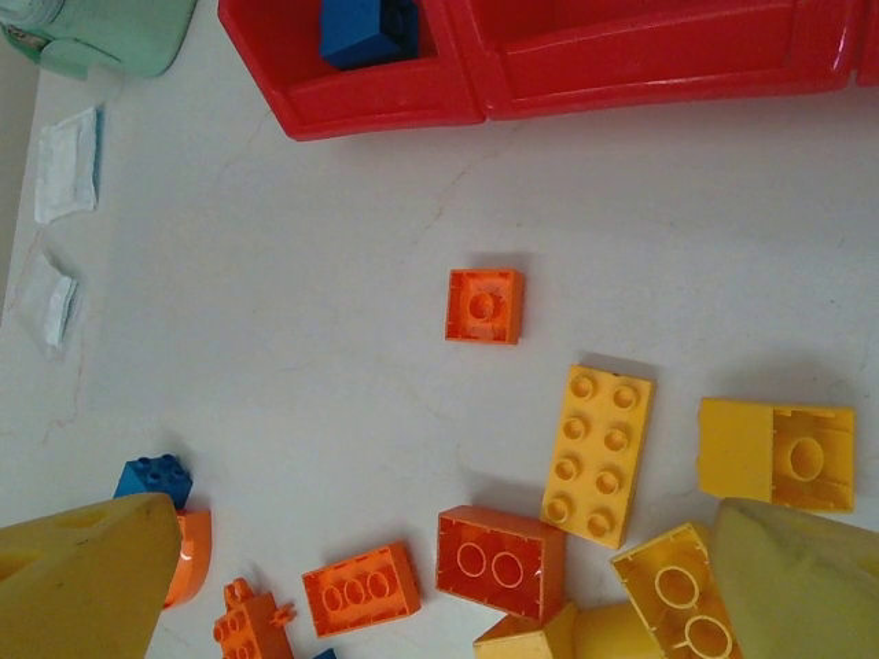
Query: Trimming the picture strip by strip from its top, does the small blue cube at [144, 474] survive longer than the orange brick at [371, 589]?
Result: no
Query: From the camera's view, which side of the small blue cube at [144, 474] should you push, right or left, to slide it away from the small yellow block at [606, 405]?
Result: right
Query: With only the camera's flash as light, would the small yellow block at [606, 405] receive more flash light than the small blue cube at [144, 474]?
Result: yes
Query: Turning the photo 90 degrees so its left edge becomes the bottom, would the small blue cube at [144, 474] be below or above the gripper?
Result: below
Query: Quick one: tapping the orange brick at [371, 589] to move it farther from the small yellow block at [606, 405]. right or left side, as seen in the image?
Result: right
